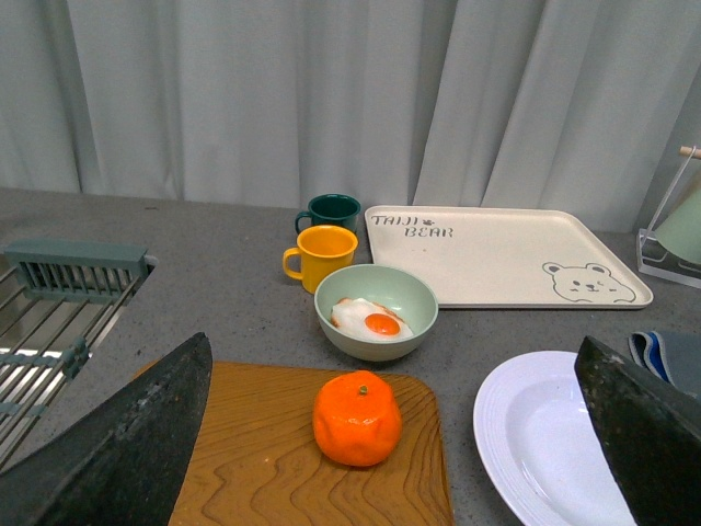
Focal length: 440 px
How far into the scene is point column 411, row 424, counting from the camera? around 400 millimetres
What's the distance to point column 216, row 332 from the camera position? around 504 millimetres
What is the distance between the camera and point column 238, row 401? around 409 millimetres
